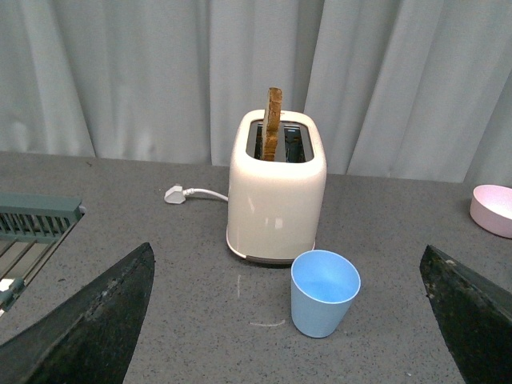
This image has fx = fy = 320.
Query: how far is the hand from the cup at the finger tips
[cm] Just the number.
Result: 33.2
